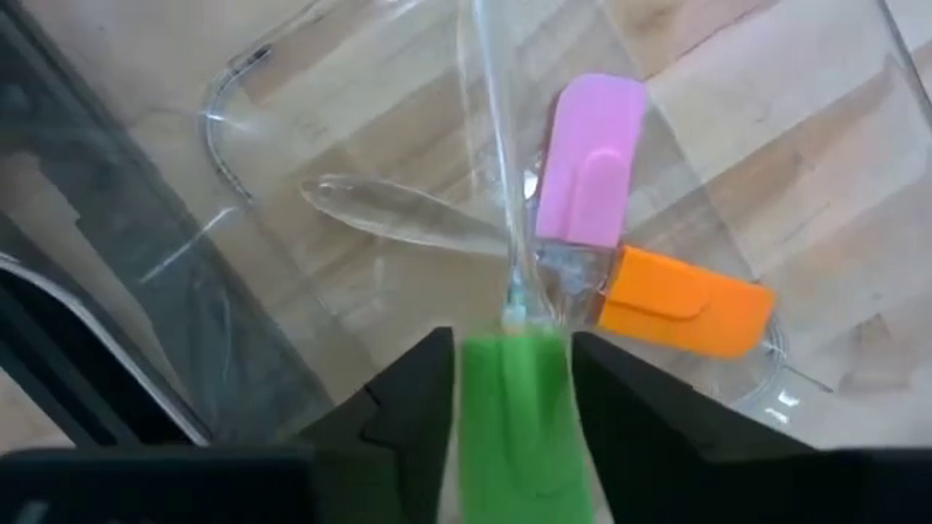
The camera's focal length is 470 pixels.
How far left/right must the TCP travel to sit in line with the orange spatula @ (686, 297)? Round it.
About 0.07 m to the right, I think.
How far left/right must the TCP travel to sit in line with the pink spatula @ (590, 160)? Round it.
About 0.03 m to the right, I think.
Distance of the orange spatula @ (686, 297) from the lens? Round it.
It's roughly 0.18 m from the lens.
In the wrist-mounted camera's frame, is an up or a down shift needed to point at the pink spatula @ (590, 160)?
Up from the camera's view.
In the approach direction, what's the distance between the fingertips and the pink spatula @ (590, 160)? Round it.
About 0.08 m.
Vertically, in the tool's frame, how far is it from the tool tip's line to the green spatula @ (517, 415)? Round it.
You need 0.01 m down.
